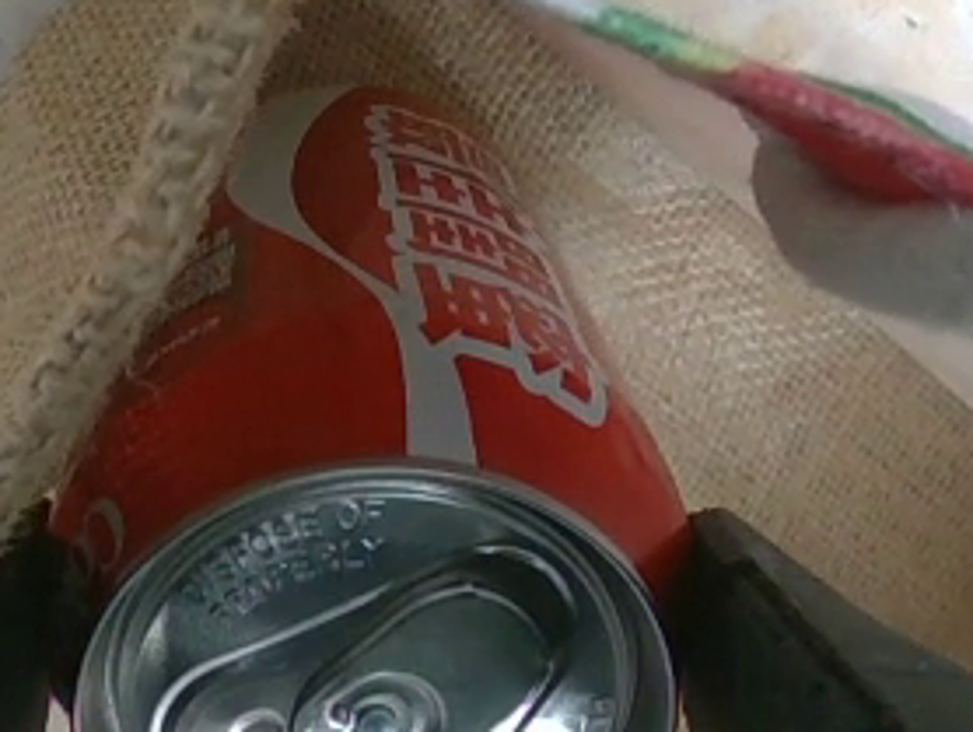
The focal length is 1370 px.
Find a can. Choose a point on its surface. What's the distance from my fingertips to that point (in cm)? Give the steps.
Where the fingertips would meet: pixel (376, 546), depth: about 14.9 cm
Can: pixel (369, 509), depth: about 11.4 cm
Forward = object depth - fingertip depth = 11.4 - 14.9 = -3.5 cm
Right of the fingertips: about -0.1 cm
Down from the fingertips: about -0.8 cm
Distance = sqrt(forward^2 + right^2 + down^2) = sqrt((-3.5)^2 + (-0.1)^2 + (-0.8)^2) = 3.6 cm
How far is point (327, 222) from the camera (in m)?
0.15
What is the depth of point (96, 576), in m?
0.12
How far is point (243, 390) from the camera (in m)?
0.12
